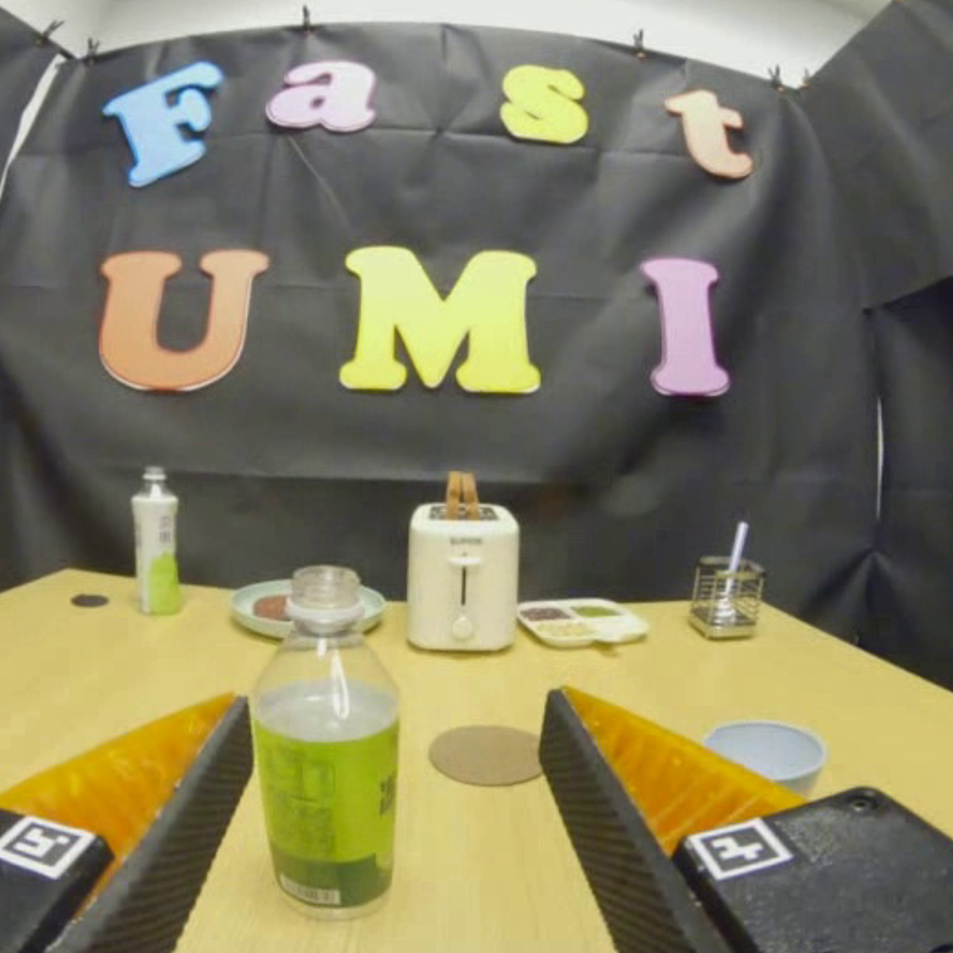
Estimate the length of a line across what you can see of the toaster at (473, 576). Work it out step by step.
Actual span ~ 11.6 cm
Opposite edges: (409, 576), (517, 576)
Span in pixels = 517 - 409 = 108 px
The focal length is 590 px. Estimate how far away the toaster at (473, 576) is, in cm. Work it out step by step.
Depth = focal length * actual span / span in pixels = 590 * 11.6 / 108 = 63.4 cm
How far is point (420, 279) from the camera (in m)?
0.941
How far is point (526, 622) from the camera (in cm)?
67.9
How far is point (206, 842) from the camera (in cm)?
9.5
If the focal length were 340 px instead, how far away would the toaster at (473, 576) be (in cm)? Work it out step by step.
Depth = focal length * actual span / span in pixels = 340 * 11.6 / 108 = 36.5 cm
